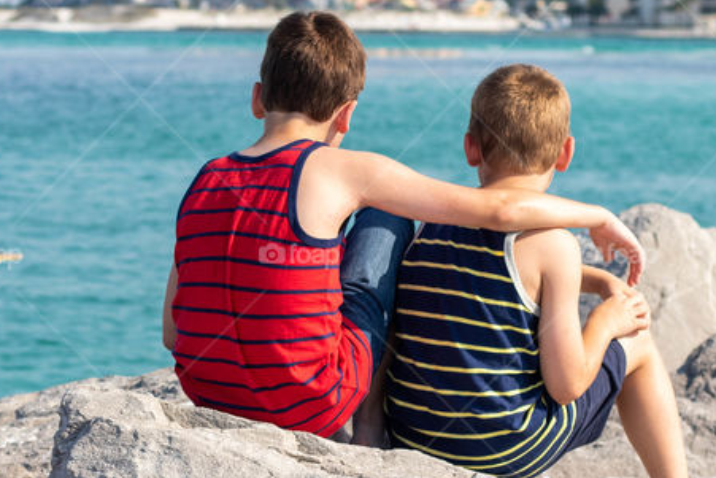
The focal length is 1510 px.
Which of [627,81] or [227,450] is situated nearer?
[227,450]

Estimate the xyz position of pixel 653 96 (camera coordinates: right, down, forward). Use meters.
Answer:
(10.54, -5.10, 55.05)

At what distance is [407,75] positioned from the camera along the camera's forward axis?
6828cm

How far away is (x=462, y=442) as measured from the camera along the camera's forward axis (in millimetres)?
3916

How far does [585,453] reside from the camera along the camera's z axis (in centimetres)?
499

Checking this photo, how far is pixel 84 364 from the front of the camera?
44.3ft

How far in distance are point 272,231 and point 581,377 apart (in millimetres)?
863

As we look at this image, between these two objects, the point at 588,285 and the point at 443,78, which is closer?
the point at 588,285

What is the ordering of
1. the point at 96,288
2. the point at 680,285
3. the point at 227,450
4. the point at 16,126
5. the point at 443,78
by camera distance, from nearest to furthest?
the point at 227,450, the point at 680,285, the point at 96,288, the point at 16,126, the point at 443,78

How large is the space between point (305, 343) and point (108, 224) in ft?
58.7

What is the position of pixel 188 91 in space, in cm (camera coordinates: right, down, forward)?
(-612, -532, 5441)

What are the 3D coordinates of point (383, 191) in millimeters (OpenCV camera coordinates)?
(63, -120, 3827)

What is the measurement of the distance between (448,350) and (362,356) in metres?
0.22

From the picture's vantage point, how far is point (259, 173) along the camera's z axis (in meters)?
3.87

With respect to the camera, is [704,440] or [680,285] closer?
[704,440]

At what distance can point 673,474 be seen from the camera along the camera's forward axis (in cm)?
415

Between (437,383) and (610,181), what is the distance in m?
24.6

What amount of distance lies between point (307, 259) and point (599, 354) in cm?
79

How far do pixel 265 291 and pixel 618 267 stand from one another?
11.3 feet

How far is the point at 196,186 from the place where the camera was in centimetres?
397

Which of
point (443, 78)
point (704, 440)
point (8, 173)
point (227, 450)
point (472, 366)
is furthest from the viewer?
point (443, 78)

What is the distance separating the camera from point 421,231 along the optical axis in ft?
13.6

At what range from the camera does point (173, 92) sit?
53.0 metres
